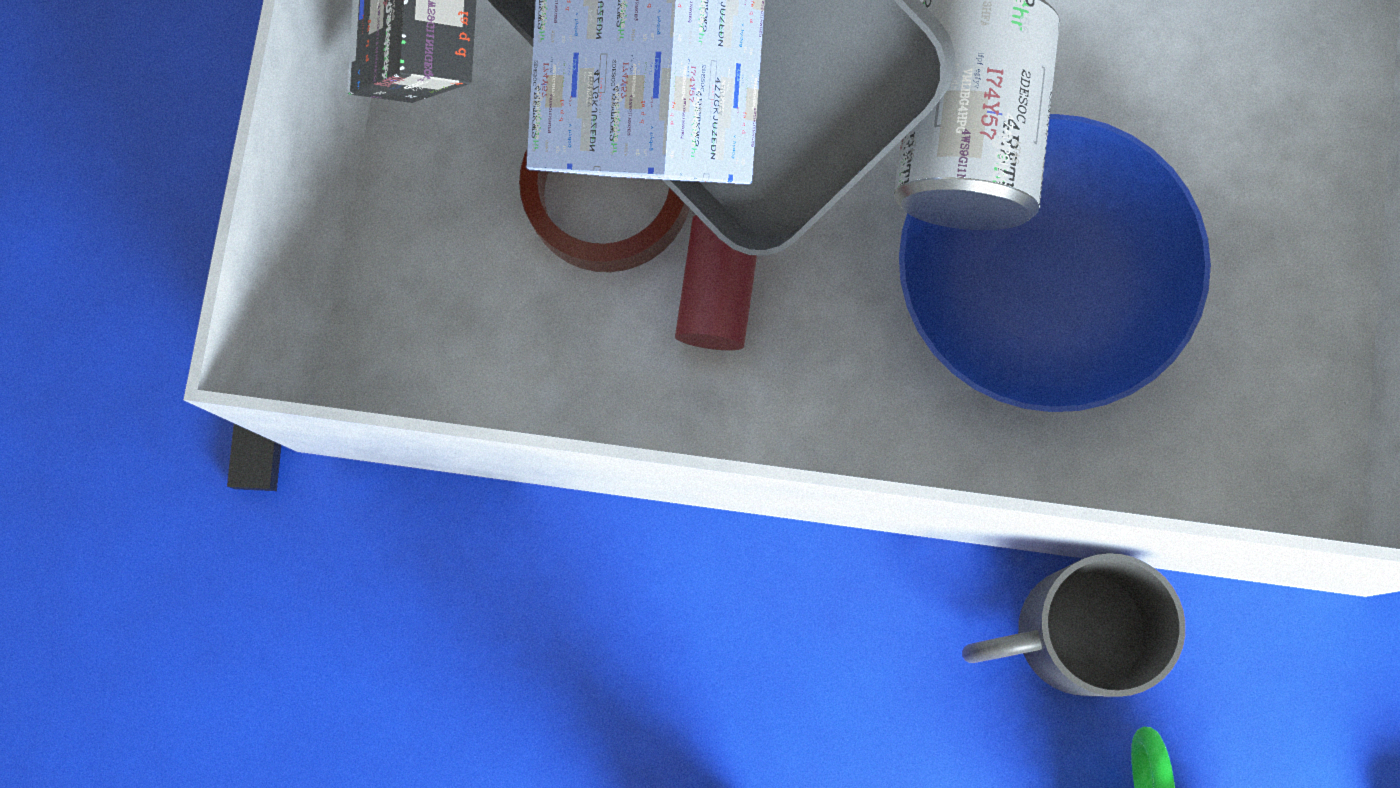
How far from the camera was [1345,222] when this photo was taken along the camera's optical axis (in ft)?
2.963

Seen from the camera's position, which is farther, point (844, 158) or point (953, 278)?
point (953, 278)

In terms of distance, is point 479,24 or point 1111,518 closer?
point 1111,518

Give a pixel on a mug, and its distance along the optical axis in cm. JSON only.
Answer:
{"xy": [1096, 628], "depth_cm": 87.2}

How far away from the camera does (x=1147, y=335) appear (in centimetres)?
87.7

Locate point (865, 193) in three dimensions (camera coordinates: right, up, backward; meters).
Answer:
(0.095, 0.116, -0.926)

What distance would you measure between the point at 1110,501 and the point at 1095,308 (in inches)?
4.27

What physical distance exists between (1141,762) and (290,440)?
0.482 metres

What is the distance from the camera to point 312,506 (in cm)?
91.8

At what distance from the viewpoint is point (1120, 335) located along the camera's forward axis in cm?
88.9

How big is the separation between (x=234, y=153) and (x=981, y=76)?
14.52 inches

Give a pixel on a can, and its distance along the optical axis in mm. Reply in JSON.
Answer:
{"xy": [984, 119], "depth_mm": 794}

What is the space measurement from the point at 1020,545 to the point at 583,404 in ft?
0.839

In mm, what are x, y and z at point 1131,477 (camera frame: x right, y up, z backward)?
(238, -46, -886)

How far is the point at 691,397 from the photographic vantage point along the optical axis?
35.88 inches

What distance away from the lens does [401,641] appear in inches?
35.47

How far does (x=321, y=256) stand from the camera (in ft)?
2.973

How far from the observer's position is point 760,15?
2.472ft
